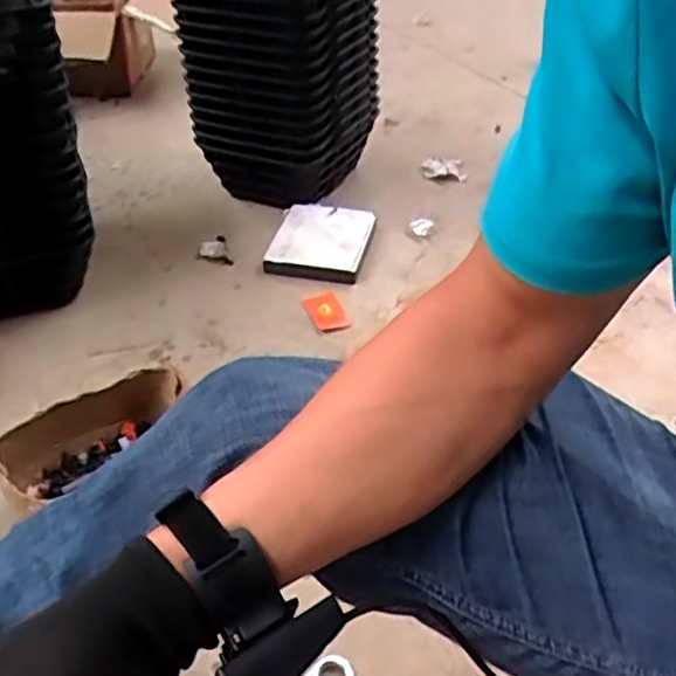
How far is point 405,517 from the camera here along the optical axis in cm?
37.7

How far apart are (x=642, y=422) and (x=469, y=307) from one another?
153 millimetres

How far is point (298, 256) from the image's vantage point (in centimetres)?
117.4

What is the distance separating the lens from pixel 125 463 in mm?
483

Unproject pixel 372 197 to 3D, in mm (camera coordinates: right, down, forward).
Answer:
(67, -274, 1388)

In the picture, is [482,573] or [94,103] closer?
[482,573]

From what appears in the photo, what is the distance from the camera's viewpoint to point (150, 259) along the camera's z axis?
1.191 metres

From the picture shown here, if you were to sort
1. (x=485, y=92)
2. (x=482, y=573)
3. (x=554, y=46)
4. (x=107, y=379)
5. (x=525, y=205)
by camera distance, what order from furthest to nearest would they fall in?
(x=485, y=92), (x=107, y=379), (x=482, y=573), (x=525, y=205), (x=554, y=46)

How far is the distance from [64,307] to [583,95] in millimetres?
965

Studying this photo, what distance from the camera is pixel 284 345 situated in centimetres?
106.3

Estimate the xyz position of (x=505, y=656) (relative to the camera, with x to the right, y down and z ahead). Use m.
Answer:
(0.097, 0.184, 0.413)

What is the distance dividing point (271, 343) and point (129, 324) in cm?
21.2

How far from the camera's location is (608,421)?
442mm

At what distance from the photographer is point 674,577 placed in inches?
14.60

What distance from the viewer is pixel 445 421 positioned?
14.65 inches

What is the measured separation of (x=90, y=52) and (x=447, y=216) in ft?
3.175

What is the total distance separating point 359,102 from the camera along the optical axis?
4.443 ft

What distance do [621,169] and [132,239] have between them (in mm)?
1109

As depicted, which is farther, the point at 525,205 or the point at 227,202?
the point at 227,202

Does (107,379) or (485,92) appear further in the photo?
(485,92)

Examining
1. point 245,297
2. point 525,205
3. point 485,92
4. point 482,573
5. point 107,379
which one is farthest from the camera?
point 485,92

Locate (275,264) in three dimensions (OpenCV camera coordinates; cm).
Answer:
(-10.2, -11.9, 116.8)

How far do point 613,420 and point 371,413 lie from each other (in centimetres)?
17.2
